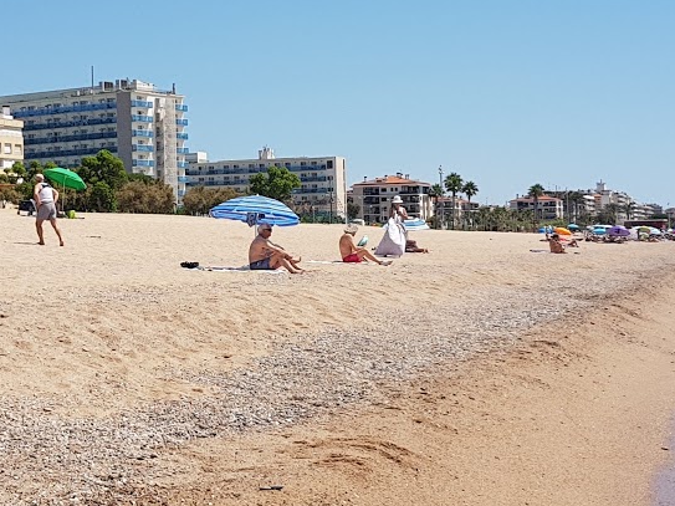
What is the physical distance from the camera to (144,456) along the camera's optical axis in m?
7.46

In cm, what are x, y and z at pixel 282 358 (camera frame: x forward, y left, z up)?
(1197, 58, -109)

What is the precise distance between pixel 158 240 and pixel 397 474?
22827mm

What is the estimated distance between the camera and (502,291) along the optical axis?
79.1 ft

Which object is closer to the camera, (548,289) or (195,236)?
(548,289)

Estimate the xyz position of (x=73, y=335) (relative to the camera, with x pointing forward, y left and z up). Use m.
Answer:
(11.05, 2.56, -0.80)

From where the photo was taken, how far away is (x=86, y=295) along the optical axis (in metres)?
14.0

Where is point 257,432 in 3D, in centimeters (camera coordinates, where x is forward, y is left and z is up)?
(854, 60, -131)

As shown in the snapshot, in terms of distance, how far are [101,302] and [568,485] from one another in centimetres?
646

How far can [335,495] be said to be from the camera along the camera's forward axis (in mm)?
7056

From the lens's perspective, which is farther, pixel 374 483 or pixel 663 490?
pixel 663 490

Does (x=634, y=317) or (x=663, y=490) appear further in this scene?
(x=634, y=317)

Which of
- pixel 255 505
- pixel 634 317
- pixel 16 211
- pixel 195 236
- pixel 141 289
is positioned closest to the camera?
pixel 255 505

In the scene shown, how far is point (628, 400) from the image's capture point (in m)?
13.1

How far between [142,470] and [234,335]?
5805 millimetres

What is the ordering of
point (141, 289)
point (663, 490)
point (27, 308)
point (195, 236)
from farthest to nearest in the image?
1. point (195, 236)
2. point (141, 289)
3. point (27, 308)
4. point (663, 490)

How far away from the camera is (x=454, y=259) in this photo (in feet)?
115

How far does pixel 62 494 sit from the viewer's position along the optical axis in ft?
21.0

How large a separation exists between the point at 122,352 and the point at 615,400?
547 cm

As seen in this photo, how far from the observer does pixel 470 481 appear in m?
8.09

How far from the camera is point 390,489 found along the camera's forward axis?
7442mm

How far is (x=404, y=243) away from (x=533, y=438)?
21623 mm

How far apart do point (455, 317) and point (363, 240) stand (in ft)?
120
